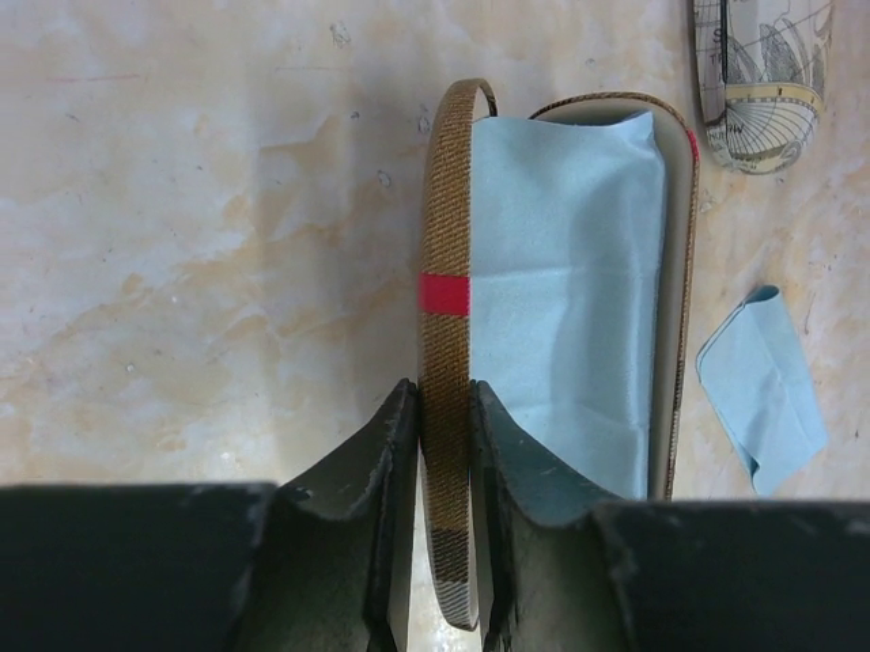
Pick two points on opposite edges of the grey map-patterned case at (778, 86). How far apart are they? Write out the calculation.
True size: about 5.2 cm
Edge pixels: (700, 86), (824, 86)
Size in pixels = 824 - 700 = 124 px
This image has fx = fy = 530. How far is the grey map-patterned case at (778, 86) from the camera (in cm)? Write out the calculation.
Distance from the camera = focal length * true size / size in pixels = 530 * 5.2 / 124 = 22.2 cm
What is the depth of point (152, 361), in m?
0.17
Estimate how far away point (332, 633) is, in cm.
5.2
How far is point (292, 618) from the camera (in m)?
0.04
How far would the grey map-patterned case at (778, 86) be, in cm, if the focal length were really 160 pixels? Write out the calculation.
Distance from the camera = focal length * true size / size in pixels = 160 * 5.2 / 124 = 6.7 cm
